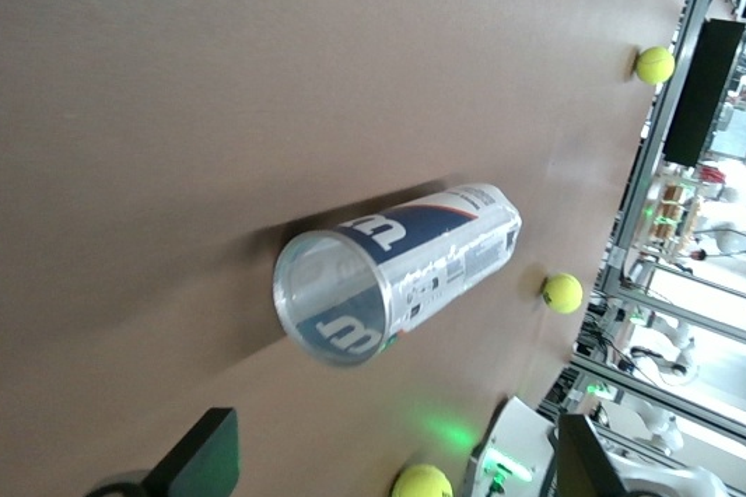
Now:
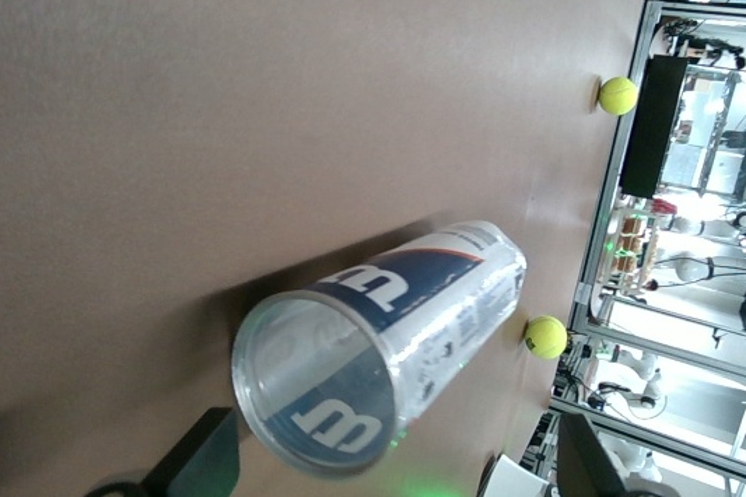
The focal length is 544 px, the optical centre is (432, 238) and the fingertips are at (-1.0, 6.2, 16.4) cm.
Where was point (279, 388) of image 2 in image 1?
[308, 302]
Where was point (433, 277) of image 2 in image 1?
[428, 228]
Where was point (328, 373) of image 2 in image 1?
[346, 296]
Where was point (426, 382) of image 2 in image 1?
[413, 305]
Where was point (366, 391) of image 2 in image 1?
[373, 312]
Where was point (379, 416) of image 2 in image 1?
[380, 329]
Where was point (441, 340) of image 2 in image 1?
[428, 276]
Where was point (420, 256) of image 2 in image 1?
[423, 211]
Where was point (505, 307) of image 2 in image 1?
[495, 256]
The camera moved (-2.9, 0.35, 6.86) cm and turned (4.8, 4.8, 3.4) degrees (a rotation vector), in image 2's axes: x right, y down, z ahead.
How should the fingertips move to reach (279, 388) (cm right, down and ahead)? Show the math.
Match in image 1: (308, 302)
Lens distortion: small
Without the rotation = (308, 302) rotated by (-4.8, -4.8, -3.4) degrees = (262, 360)
Disparity in y = 360 − 388 = -28 px
Pixels from centre = 360 − 238 = 122 px
Depth = (focal length × move down − pixels from centre × move ahead) / disparity = (544 × 0.35 − 122 × 6.86) / (-28) = (190.4 − 836.92) / (-28) = -646.52 / (-28) = 23.1 cm
Right of the camera = (x − centre x) × depth / focal length = (279 − 432) × 23.1 / 544 = -6.5 cm
Down from the camera = (y − centre y) × depth / focal length = (388 − 238) × 23.1 / 544 = 6.4 cm
Offset = (right, down, depth) − fingertips = (-6.5, 6.4, 23.1) − (-1.0, 6.2, 16.4) = (-5.5, 0.2, 6.7) cm
Is that point where the fingertips would close? no
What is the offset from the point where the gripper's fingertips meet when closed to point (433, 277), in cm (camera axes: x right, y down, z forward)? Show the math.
Match in image 1: (428, 228)
Lens distortion: small
Without the rotation = (428, 228) rotated by (-4.8, -4.8, -3.4) degrees = (383, 275)
Disparity in x = 383 − 433 = -50 px
Pixels from centre = 383 − 432 = -49 px
Depth = (focal length × move right − pixels from centre × move ahead) / disparity = (544 × (-2.9) − (-49) × 6.86) / (-50) = (-1577.6 − (-336.14)) / (-50) = -1241.46 / (-50) = 24.8 cm
Right of the camera = (x − centre x) × depth / focal length = (433 − 432) × 24.8 / 544 = 0.0 cm
Down from the camera = (y − centre y) × depth / focal length = (277 − 238) × 24.8 / 544 = 1.8 cm
Offset = (right, down, depth) − fingertips = (0.0, 1.8, 24.8) − (-1.0, 6.2, 16.4) = (1.0, -4.4, 8.4) cm
Is that point where the fingertips would close? no
